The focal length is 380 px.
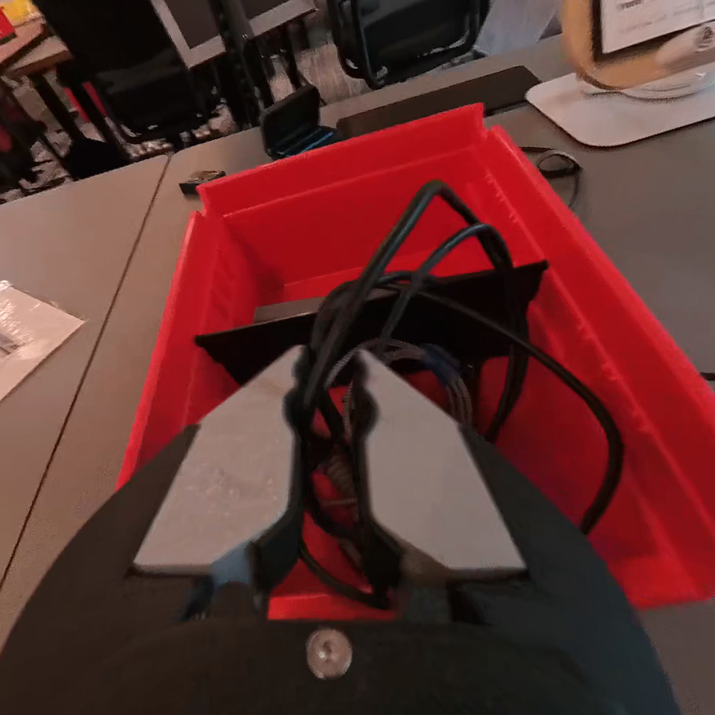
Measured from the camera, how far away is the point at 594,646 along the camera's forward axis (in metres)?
0.05

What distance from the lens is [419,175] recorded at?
304mm

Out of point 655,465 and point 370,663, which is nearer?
point 370,663

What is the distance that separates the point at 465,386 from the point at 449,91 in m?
0.48

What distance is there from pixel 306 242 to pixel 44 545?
30.1 centimetres

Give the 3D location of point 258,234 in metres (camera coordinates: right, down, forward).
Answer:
(-0.085, -0.102, 0.323)

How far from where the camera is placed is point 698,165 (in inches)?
14.17

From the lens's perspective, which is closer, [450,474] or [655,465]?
[450,474]

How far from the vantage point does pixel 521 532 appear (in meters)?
0.07

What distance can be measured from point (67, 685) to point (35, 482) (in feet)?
1.06

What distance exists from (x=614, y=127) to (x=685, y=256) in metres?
0.19

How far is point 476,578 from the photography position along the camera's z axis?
6.1cm

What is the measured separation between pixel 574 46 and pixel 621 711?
1.295 ft

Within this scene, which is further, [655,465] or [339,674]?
[655,465]

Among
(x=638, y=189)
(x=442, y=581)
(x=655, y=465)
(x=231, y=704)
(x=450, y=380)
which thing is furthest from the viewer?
(x=638, y=189)

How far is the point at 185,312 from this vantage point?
22.0 centimetres

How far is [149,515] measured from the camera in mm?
67

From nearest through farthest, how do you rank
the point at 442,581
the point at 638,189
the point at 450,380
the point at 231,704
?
the point at 231,704
the point at 442,581
the point at 450,380
the point at 638,189

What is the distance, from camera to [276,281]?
35.3cm

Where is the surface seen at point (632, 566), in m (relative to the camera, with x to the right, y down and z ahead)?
(0.105, 0.081, 0.148)

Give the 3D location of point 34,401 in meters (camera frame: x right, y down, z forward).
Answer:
(-0.303, 0.041, 0.332)

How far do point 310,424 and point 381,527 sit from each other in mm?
45

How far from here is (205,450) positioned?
0.08 meters
